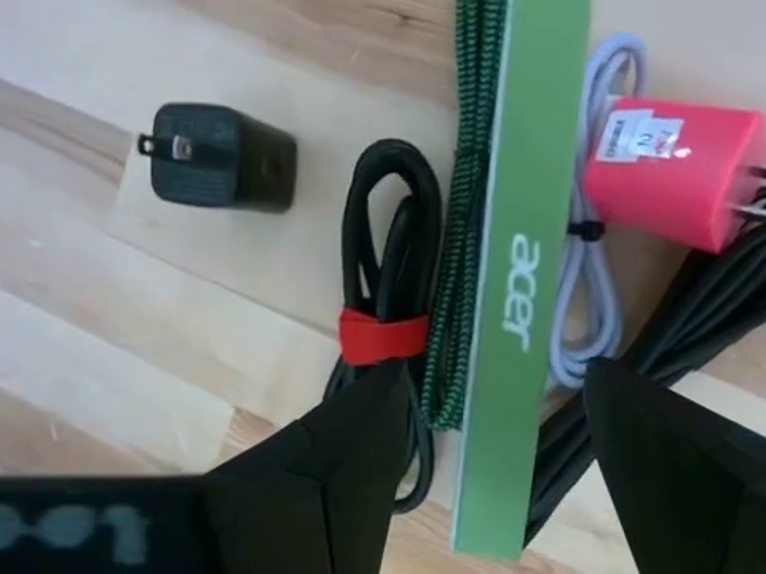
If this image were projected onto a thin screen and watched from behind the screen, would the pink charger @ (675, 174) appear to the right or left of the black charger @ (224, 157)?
left
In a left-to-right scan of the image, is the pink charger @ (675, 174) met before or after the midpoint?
after
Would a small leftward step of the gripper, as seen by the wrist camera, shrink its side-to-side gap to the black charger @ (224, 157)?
yes
